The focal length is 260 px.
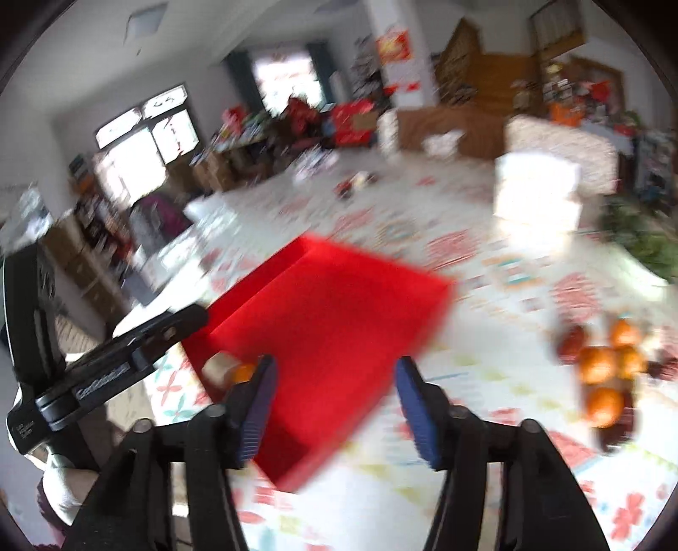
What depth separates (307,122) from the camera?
3.055m

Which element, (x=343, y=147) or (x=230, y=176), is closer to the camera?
(x=343, y=147)

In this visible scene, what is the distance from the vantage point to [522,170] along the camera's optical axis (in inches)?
11.98

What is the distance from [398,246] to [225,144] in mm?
4672

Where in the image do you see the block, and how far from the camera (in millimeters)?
[218, 368], 233 millimeters

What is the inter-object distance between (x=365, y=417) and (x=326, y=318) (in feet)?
0.415

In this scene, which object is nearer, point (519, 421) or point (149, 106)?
point (519, 421)

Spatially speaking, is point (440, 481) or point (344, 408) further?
point (344, 408)

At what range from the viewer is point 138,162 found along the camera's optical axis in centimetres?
333.2

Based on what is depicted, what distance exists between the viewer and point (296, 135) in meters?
3.124

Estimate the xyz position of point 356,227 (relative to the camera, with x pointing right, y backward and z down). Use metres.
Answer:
(0.036, -0.428, -0.109)

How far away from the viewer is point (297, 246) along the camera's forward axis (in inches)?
14.87

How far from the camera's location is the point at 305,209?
21.30 inches

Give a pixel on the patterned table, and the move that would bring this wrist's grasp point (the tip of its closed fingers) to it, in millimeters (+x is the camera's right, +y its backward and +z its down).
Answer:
(509, 263), offset (223, -150, -74)

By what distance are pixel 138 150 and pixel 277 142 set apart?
113.84 inches

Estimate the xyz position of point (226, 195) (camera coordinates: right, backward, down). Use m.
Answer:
(-1.748, -3.740, -1.562)

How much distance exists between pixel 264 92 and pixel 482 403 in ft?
19.829

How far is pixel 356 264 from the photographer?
332 mm

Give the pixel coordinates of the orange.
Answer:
(244, 373)

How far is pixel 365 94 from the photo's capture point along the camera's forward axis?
2.299 meters
